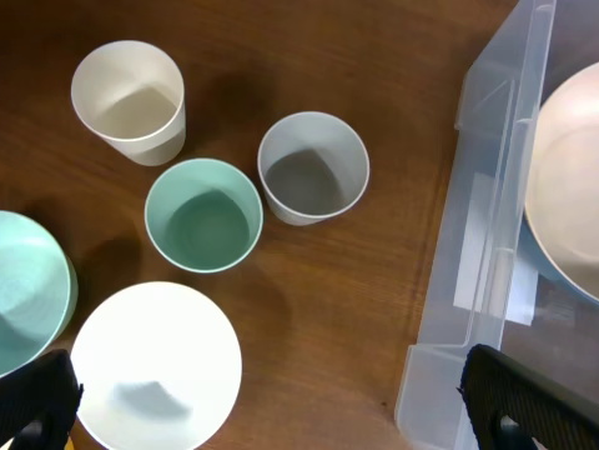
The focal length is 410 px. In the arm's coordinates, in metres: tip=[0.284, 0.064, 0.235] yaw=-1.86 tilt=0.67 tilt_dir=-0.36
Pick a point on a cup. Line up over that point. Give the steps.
Cup: at (313, 164)
Where the gripper would land: (255, 329)
Error right in the picture ≈ 0.048 m
Error up in the picture ≈ 0.141 m
Picture right, in the arm's axes = (cos(yaw), sin(yaw)) = (cos(-1.86), sin(-1.86)) = (-0.285, -0.958)
Picture up, in the arm's axes = (-sin(yaw), cos(yaw)) = (0.958, -0.285)
Move = error right * picture right + error up * picture up = 0.048 * (-0.285, -0.958) + 0.141 * (0.958, -0.285) = (0.121, -0.086) m
New position = tip + move = (0.284, 0.064) + (0.121, -0.086) = (0.405, -0.022) m
Distance to move = sqrt(0.121^2 + (-0.086)^2) = 0.148 m
Lined up to begin with (within 0.02 m)? 0.148 >= 0.02, so no
